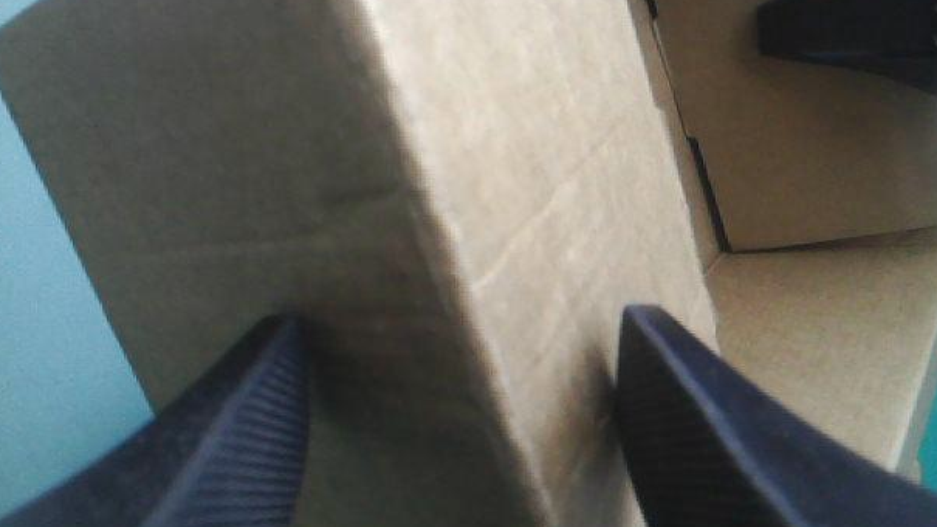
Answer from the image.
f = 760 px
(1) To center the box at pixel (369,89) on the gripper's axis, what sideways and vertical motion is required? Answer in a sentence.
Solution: Go 1 cm to the left and 5 cm up.
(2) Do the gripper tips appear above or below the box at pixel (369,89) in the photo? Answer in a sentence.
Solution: The gripper tips appear below the box at pixel (369,89) in the photo.
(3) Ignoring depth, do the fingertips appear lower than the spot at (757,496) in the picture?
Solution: No.
